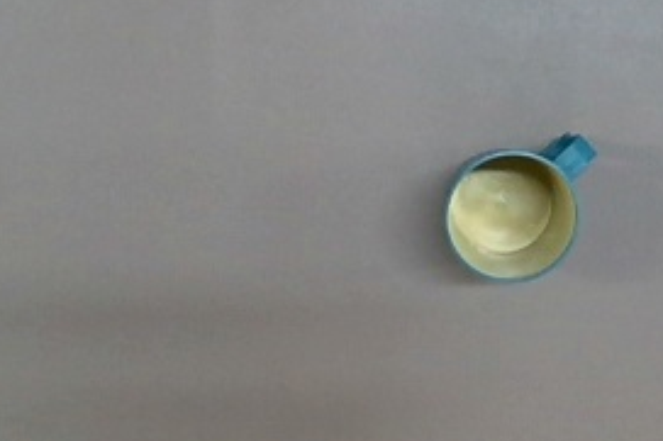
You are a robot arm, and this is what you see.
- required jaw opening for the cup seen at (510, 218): 3 in
